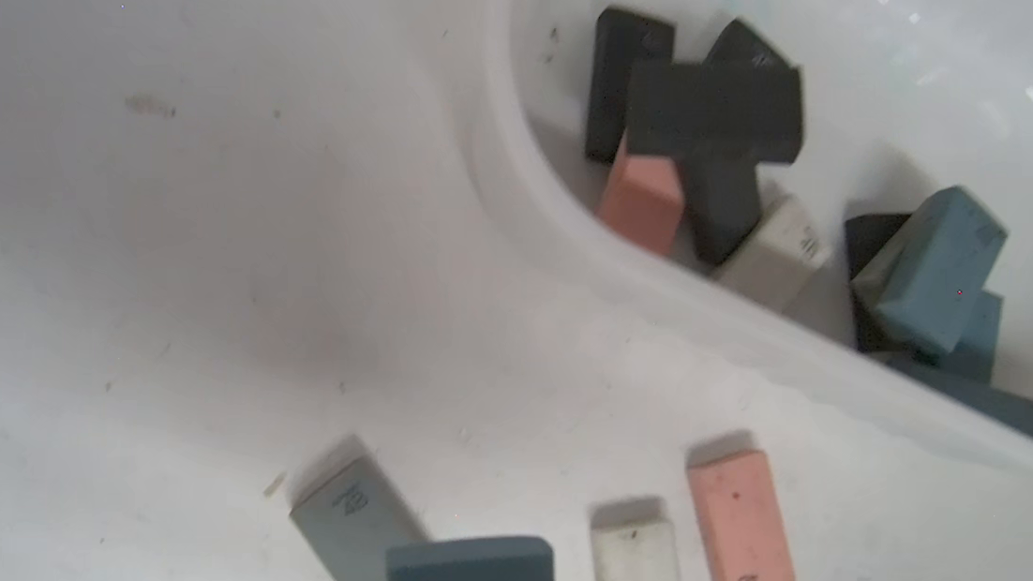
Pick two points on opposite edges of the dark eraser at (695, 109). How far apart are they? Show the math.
Physical span ≈ 4.5 cm
Opposite edges: (628, 106), (802, 115)
Span in pixels = √((802 − 628)² + (115 − 106)²) = 174 px
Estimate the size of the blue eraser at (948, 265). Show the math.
Physical span ≈ 4.8 cm
Opposite edges: (887, 331), (993, 217)
Span in pixels = √((993 − 887)² + (331 − 217)²) = 156 px
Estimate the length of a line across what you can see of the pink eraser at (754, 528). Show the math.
Physical span ≈ 2.7 cm
Opposite edges: (703, 541), (783, 522)
Span in pixels = √((783 − 703)² + (541 − 522)²) = 82 px
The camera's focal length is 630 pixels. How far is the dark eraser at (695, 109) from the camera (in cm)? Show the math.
Distance = focal length × physical span ÷ span in pixels = 630 × 4.5 ÷ 174 = 16.3 cm
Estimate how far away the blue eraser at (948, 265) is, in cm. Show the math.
Distance = focal length × physical span ÷ span in pixels = 630 × 4.8 ÷ 156 = 19.4 cm
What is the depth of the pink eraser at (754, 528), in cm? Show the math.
Distance = focal length × physical span ÷ span in pixels = 630 × 2.7 ÷ 82 = 20.7 cm
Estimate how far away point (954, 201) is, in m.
0.197
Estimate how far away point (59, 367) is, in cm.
17.2
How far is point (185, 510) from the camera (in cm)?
17.6
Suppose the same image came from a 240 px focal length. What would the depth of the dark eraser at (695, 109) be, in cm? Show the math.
Distance = focal length × physical span ÷ span in pixels = 240 × 4.5 ÷ 174 = 6.2 cm
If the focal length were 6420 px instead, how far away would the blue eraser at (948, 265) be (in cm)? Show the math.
Distance = focal length × physical span ÷ span in pixels = 6420 × 4.8 ÷ 156 = 197.5 cm
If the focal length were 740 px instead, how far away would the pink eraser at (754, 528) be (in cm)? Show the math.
Distance = focal length × physical span ÷ span in pixels = 740 × 2.7 ÷ 82 = 24.4 cm
